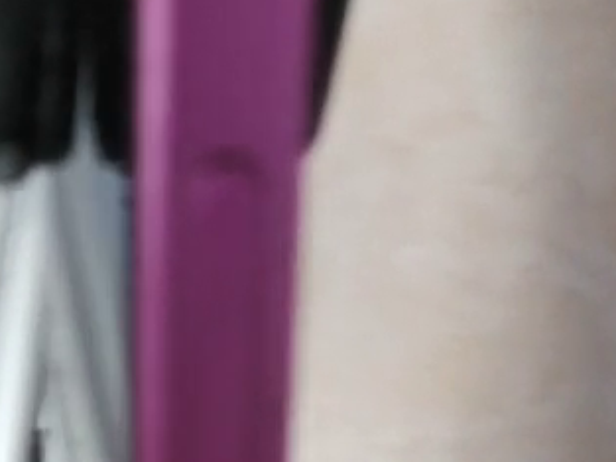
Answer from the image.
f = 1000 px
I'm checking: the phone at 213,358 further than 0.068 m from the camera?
Nope.
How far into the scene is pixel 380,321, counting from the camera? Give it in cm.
About 24.2 cm.
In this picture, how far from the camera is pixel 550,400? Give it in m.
About 0.225 m.
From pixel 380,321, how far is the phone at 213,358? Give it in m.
About 0.200 m.
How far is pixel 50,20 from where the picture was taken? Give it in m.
About 0.057 m.
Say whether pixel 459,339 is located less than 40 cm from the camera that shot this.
Yep.
